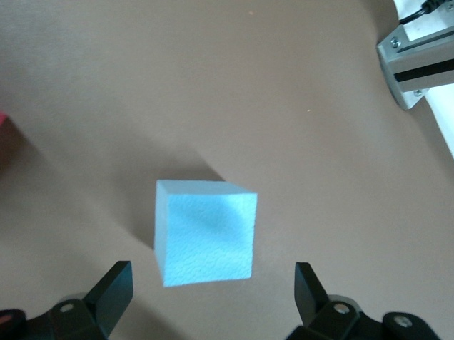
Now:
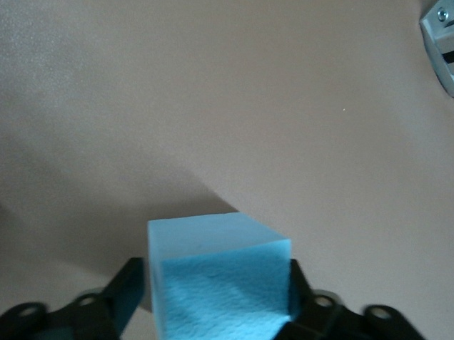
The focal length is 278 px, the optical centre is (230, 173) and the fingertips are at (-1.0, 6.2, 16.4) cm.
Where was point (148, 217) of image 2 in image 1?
[156, 176]
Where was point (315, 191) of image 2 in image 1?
[281, 173]
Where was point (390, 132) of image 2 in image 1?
[346, 132]
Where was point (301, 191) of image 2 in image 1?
[271, 172]
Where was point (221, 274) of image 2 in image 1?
[206, 210]
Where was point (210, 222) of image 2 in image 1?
[202, 182]
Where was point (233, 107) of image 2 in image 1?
[220, 99]
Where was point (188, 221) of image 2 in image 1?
[186, 181]
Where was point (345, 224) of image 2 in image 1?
[304, 202]
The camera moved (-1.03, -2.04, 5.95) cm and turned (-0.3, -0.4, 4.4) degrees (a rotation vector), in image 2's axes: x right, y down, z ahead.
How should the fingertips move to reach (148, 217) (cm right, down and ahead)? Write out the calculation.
Same point in image 1: (156, 176)
Lens distortion: small
With the camera's turn undone = (156, 176) rotated by (0.3, 0.4, -4.4) degrees = (158, 180)
Disparity in y = 180 − 217 = -37 px
Pixels from centre = 180 − 173 = 7 px
Depth = (focal length × move down − pixels from centre × move ahead) ÷ disparity = (278 × (-2.04) − 7 × 5.95) ÷ (-37) = (-567.12 − 41.65) ÷ (-37) = -608.77 ÷ (-37) = 16.5 cm
Right of the camera = (x − centre x) × depth ÷ focal length = (148 − 230) × 16.5 ÷ 278 = -4.9 cm
Down from the camera = (y − centre y) × depth ÷ focal length = (217 − 173) × 16.5 ÷ 278 = 2.6 cm
From the fingertips = (right, down, depth) − fingertips = (-4.9, 2.6, 16.5) − (-1.0, 6.2, 16.4) = (-3.9, -3.6, 0.1) cm
Between the fingers? no
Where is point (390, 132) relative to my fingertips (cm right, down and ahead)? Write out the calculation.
Same point in image 1: (346, 132)
Lens distortion: small
With the camera's turn undone = (346, 132) rotated by (0.3, 0.4, -4.4) degrees = (345, 122)
Disparity in x = 345 − 390 = -45 px
Pixels from centre = 345 − 230 = 115 px
Depth = (focal length × move right − pixels from centre × move ahead) ÷ disparity = (278 × (-1.03) − 115 × 5.95) ÷ (-45) = (-286.34 − 684.25) ÷ (-45) = -970.59 ÷ (-45) = 21.6 cm
Right of the camera = (x − centre x) × depth ÷ focal length = (390 − 230) × 21.6 ÷ 278 = 12.4 cm
Down from the camera = (y − centre y) × depth ÷ focal length = (132 − 173) × 21.6 ÷ 278 = -3.2 cm
From the fingertips = (right, down, depth) − fingertips = (12.4, -3.2, 21.6) − (-1.0, 6.2, 16.4) = (13.4, -9.4, 5.2) cm
Between the fingers? no
